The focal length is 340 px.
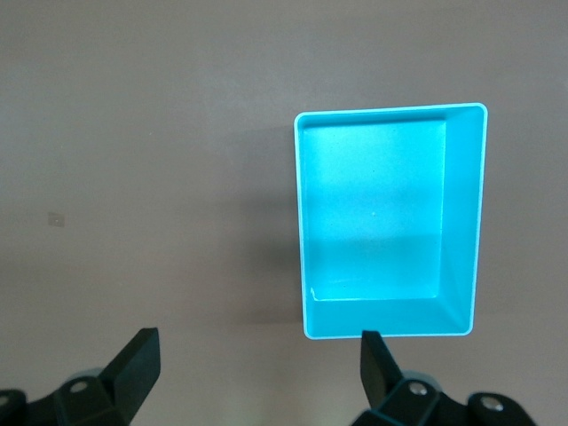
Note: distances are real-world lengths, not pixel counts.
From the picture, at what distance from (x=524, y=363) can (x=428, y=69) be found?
0.533m

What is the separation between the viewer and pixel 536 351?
596mm

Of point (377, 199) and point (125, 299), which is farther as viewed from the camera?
point (125, 299)

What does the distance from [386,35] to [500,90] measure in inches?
7.50

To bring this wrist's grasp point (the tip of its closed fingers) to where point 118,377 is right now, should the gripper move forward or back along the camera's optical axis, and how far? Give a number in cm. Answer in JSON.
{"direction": "back", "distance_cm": 5.1}

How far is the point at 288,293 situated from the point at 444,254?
266mm

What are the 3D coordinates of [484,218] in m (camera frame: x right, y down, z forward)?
(0.322, 0.007, 0.554)

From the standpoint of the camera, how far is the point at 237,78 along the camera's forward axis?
20.87 inches

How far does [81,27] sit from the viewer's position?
0.526 m

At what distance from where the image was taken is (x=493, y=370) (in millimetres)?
608

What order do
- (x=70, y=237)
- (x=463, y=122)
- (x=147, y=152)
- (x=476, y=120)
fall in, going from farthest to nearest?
(x=70, y=237) > (x=147, y=152) > (x=463, y=122) > (x=476, y=120)

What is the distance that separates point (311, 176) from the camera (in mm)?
555

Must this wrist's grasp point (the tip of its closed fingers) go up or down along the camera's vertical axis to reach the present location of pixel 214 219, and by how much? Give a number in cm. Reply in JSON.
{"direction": "up", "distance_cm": 5.1}

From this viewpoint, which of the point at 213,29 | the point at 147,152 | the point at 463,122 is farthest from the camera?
the point at 147,152

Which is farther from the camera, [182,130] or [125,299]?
[125,299]

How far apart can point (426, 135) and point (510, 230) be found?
21.2 cm

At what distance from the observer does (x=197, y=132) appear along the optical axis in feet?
1.804

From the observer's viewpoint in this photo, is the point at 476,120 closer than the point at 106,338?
Yes

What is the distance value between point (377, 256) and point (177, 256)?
0.343 metres

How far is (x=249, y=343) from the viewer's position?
2.042ft

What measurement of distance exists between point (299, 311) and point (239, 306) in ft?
0.351

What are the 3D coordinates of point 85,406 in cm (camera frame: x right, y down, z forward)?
(-5.8, 5.5, 9.8)

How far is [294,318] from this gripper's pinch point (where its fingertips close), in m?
0.461

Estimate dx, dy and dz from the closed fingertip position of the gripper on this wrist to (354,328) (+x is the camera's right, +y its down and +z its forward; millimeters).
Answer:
(113, 111, 348)

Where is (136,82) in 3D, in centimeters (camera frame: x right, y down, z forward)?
(-23.7, -20.8, 53.9)

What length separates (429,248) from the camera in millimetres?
567

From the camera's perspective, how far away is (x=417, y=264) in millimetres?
574
